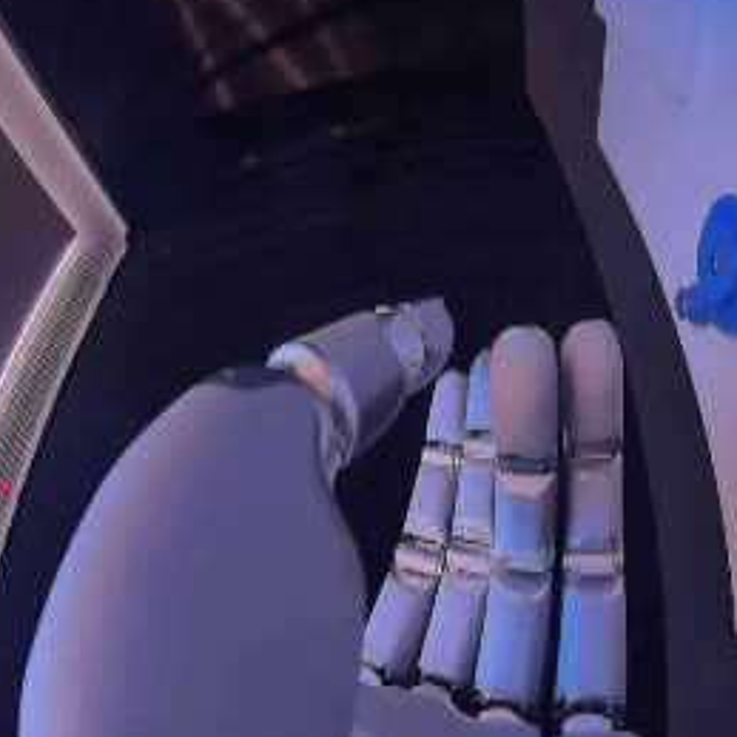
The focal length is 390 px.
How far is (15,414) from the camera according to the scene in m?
0.914

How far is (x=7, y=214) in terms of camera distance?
0.993 meters

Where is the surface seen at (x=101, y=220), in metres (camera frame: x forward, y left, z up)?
(1.347, 1.064, 0.530)

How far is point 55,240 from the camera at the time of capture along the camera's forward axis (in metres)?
1.190

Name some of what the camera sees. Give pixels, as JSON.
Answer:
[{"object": "palm", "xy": [473, 718]}]

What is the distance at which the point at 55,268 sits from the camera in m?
1.186

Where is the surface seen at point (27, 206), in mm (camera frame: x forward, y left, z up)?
(1070, 1215, 543)

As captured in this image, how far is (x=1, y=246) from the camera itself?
0.974 m

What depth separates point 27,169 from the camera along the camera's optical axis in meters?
1.063

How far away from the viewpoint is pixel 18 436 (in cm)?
90.1

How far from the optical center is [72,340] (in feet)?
3.757
